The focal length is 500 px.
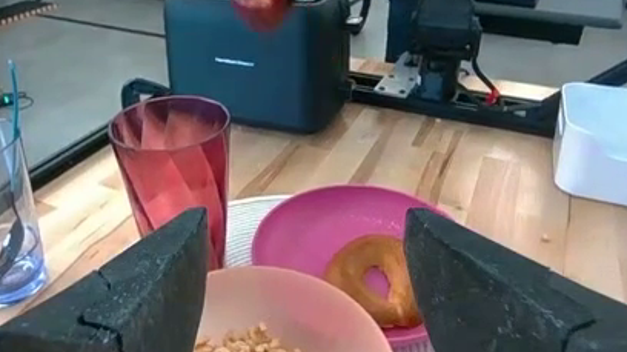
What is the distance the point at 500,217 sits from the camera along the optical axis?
1.798ft

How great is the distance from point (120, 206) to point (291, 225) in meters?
0.194

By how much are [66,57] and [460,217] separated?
3433mm

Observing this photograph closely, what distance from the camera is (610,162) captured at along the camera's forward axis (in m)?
0.546

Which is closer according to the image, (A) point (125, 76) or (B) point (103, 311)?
(B) point (103, 311)

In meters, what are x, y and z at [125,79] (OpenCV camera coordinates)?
(-1.171, -0.600, 2.958)

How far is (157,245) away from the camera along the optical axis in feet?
0.272

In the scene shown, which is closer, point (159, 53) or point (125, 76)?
point (125, 76)

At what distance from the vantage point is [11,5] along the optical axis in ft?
13.141

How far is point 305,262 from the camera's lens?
45.9 centimetres

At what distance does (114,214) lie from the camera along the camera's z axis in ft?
1.707

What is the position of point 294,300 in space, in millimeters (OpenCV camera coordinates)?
(-15, 88, 360)

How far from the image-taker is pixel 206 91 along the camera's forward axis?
67.3 centimetres

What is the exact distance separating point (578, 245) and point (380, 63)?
46.3 cm

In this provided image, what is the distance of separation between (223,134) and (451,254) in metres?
0.287

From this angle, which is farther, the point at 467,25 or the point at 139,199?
the point at 467,25

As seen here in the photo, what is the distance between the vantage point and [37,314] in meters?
0.060

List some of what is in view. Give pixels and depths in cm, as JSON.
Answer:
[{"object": "teal-handled spoon", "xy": [9, 174], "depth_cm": 36.5}]
